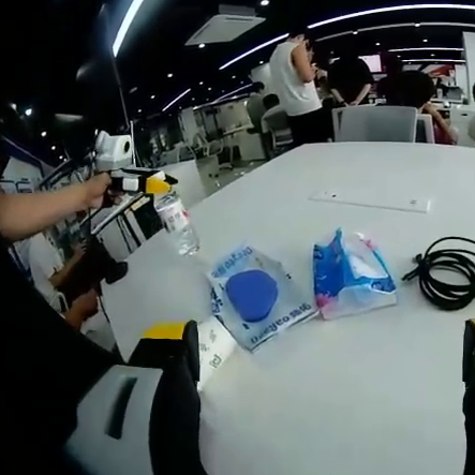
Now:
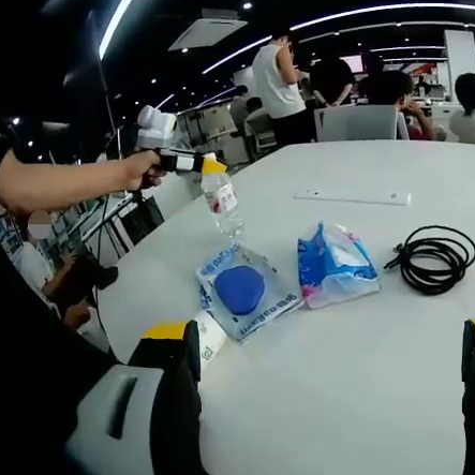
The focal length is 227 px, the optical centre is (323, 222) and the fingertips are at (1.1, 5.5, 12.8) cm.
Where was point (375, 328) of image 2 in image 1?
[391, 343]
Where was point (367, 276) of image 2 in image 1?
[385, 288]
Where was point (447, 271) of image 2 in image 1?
[466, 286]
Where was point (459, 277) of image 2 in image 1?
out of view
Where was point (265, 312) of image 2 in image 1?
[277, 321]
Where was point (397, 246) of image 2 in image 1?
[416, 256]
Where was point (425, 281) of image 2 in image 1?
[443, 295]
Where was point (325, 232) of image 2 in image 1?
[343, 239]
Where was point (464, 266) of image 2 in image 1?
out of view
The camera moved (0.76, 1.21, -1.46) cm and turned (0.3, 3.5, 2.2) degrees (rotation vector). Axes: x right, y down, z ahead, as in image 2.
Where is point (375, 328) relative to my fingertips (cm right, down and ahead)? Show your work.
In image 1: (391, 343)
Lens distortion: too large to triangulate
Estimated depth ≈ 25.5 cm
Right of the camera ≈ 6.4 cm
Down from the camera ≈ 13.2 cm
Offset = (right, down, depth) − fingertips = (6.4, 13.2, 25.5) − (1.1, 5.5, 12.8) = (5.3, 7.7, 12.7) cm
Would the fingertips close on that exact spot? no
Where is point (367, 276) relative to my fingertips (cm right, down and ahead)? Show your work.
In image 1: (385, 288)
Lens distortion: too large to triangulate
Estimated depth ≈ 29.2 cm
Right of the camera ≈ 5.8 cm
Down from the camera ≈ 7.1 cm
Offset = (right, down, depth) − fingertips = (5.8, 7.1, 29.2) − (1.1, 5.5, 12.8) = (4.7, 1.6, 16.4) cm
Would the fingertips close on that exact spot? no
